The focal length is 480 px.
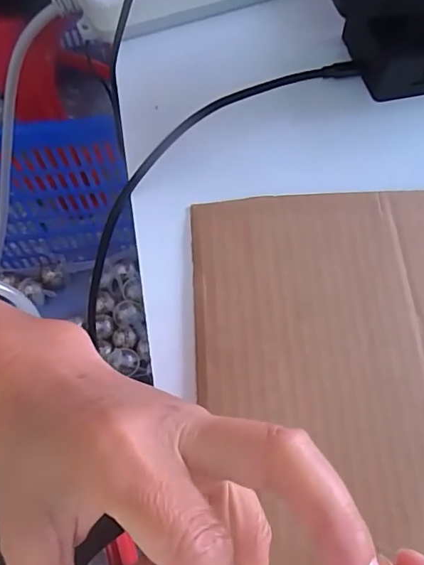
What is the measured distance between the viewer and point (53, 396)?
0.18 meters

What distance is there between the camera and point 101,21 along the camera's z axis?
1.164 feet

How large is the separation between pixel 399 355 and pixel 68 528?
0.17 meters

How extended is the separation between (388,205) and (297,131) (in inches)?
3.87

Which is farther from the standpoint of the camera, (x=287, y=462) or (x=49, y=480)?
(x=49, y=480)

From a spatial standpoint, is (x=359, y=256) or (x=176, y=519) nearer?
(x=176, y=519)

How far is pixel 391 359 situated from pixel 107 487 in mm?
159

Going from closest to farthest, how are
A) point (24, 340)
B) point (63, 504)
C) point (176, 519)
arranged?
1. point (176, 519)
2. point (63, 504)
3. point (24, 340)

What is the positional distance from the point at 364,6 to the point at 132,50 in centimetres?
16.3

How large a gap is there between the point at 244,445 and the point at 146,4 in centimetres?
32.2

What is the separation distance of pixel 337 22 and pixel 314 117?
0.09 meters

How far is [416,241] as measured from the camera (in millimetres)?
269

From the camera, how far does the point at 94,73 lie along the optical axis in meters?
1.36

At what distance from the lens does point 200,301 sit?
0.27 m

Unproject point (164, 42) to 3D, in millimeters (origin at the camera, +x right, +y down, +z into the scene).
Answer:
(-30, -169, 373)

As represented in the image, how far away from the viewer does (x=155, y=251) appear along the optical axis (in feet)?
1.06

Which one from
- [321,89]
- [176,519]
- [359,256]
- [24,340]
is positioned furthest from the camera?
[321,89]

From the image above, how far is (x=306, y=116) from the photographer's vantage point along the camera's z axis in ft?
1.13

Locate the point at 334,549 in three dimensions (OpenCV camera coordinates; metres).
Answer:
(0.032, 0.070, 0.114)

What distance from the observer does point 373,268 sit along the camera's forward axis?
26.0 cm

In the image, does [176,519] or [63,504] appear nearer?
[176,519]

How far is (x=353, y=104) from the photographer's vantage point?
0.34 meters

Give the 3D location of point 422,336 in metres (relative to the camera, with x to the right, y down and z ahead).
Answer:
(0.114, 0.030, 0.242)
